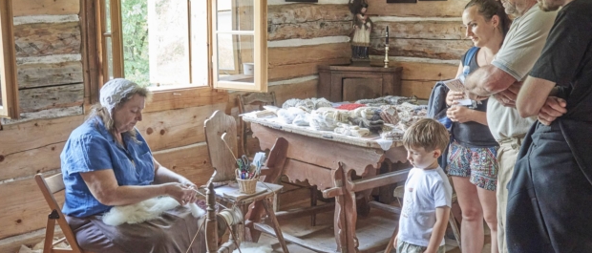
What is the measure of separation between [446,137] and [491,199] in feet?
1.80

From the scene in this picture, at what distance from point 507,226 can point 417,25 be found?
131 inches

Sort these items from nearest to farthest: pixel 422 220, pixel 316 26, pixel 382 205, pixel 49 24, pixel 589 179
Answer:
pixel 589 179
pixel 422 220
pixel 49 24
pixel 382 205
pixel 316 26

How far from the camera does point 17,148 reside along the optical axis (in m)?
3.87

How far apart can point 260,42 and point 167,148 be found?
1001mm

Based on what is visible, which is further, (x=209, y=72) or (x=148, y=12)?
(x=148, y=12)

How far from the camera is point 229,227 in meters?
2.46

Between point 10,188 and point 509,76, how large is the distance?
114 inches

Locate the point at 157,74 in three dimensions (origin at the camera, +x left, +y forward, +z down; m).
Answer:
(1.35, 6.39, -0.50)

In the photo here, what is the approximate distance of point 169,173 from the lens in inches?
143

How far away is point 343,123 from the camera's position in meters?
4.08

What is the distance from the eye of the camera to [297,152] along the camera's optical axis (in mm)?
4284

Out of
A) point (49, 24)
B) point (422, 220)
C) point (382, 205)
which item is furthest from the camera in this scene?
point (382, 205)

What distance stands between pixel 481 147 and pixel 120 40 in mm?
2084

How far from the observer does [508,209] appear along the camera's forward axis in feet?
7.78

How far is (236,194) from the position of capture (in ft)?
12.5

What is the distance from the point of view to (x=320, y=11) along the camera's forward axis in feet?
18.3

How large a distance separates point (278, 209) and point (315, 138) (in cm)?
106

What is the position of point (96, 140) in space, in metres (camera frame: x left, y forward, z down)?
(0.96, 3.17, 0.07)

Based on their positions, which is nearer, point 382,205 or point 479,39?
point 479,39

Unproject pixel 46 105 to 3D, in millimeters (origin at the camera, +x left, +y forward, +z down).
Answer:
(1494, 3952, -126)

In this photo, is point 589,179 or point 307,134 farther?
point 307,134

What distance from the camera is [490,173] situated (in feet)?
10.8
